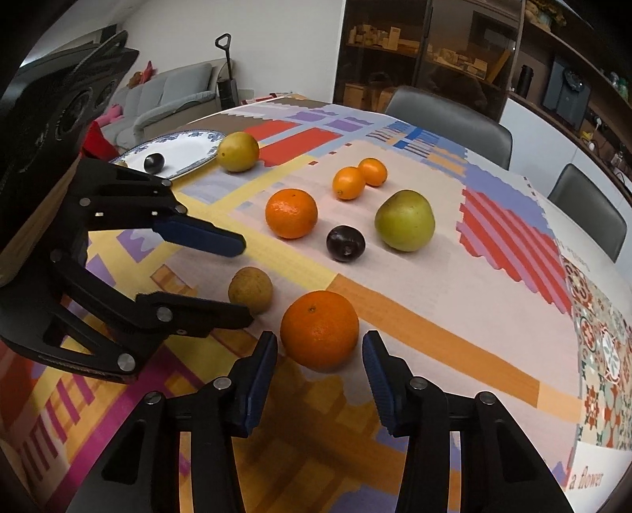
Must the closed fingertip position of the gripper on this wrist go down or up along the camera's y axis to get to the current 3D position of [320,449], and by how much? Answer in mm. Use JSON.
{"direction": "down", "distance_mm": 52}

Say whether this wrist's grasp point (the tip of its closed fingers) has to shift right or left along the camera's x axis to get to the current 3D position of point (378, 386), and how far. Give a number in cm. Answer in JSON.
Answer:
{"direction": "right", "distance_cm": 2.2}

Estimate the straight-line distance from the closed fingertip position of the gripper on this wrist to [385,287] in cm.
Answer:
6.4

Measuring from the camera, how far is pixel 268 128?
0.36m

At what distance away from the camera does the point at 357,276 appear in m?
0.17

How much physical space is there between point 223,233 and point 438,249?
17.5 centimetres

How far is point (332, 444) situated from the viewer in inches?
3.96

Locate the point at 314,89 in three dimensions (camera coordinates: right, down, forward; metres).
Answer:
(-0.037, -1.269, 1.344)

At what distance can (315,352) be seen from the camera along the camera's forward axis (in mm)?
107

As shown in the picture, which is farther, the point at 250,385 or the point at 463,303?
the point at 463,303

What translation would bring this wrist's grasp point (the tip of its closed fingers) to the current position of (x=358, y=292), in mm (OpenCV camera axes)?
(25, -23, 33)

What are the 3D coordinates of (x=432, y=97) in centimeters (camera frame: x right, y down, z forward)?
(30.0, -46.6, 47.5)

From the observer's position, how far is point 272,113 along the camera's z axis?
0.44 m

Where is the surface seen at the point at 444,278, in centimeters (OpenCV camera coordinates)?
(10.0, 0.5, 17.8)

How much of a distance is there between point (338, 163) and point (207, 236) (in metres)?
0.21

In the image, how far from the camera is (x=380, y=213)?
178mm

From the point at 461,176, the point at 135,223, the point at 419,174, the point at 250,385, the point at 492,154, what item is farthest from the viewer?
the point at 492,154

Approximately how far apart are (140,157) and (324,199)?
0.32m

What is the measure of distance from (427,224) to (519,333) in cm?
12.4

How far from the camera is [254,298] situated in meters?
0.13

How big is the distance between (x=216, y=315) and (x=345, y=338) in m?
0.06

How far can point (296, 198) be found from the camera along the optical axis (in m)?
0.17

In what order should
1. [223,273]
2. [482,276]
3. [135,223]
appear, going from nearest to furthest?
[135,223] < [223,273] < [482,276]

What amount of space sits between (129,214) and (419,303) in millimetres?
192

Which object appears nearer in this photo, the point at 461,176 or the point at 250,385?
the point at 250,385

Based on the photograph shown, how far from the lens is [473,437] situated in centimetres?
5.2

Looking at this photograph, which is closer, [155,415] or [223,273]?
[155,415]
